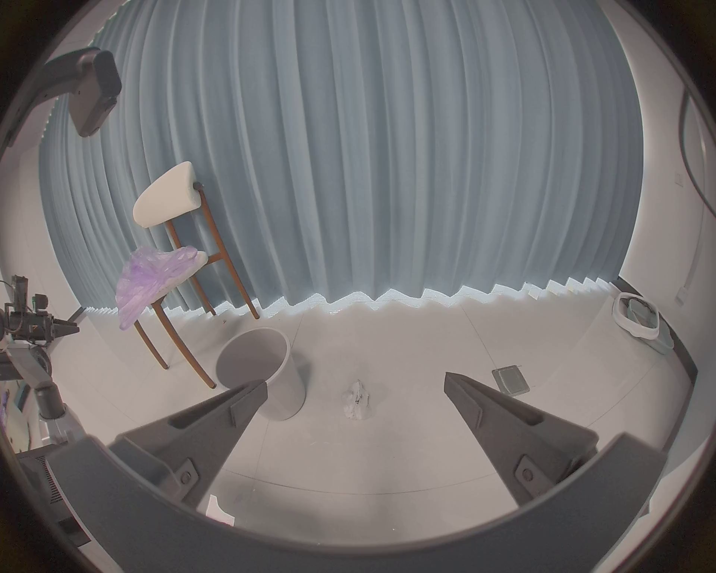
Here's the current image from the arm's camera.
Looking at this photo, what's the depth of the spot at pixel (478, 160)?
1: 126.4 centimetres
2: 60.8 centimetres
3: 263.0 centimetres
4: 29.2 centimetres
-> 2
How far away does the spot at pixel (357, 432) sit from the point where this was shot?
1: 46.4 centimetres
2: 25.5 centimetres
-> 1
How far from the camera would you say the spot at pixel (282, 249) is?
1: 9.9 centimetres
2: 20.2 centimetres
3: 82.8 centimetres
4: 40.9 centimetres
-> 3
Guess how far the spot at pixel (465, 237) is from the lens.
1: 80.4 centimetres
2: 134.5 centimetres
-> 1
So how far away from us is the spot at pixel (528, 305) in this picture?
1: 84.2 centimetres
2: 149.4 centimetres
-> 1
When you look at this picture and think about how far things are from the camera, which would you say is nearer, the spot at pixel (525, 378) or the spot at pixel (528, 216)?
1: the spot at pixel (525, 378)
2: the spot at pixel (528, 216)
-> 1
Now find how far the spot at pixel (282, 249) is from the spot at pixel (525, 378).
1: 59.0 centimetres
2: 111.9 centimetres
3: 212.1 centimetres
4: 31.1 centimetres
-> 2
